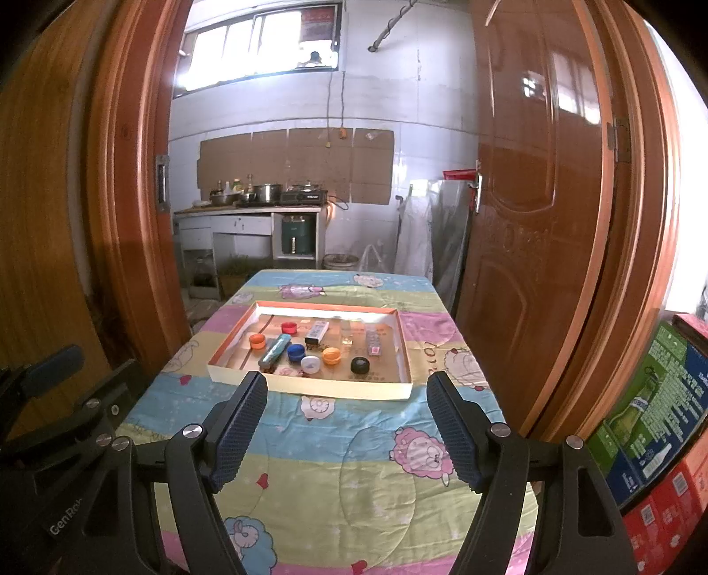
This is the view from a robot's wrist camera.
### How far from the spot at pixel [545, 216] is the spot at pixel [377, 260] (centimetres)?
107.6 centimetres

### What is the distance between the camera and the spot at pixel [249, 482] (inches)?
9.2 inches

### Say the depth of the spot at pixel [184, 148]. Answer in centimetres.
199.9 centimetres

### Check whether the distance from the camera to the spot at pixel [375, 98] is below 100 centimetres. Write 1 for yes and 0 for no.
0

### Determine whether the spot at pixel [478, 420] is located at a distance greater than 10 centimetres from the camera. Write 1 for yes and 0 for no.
0

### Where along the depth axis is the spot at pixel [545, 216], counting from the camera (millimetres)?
555 millimetres

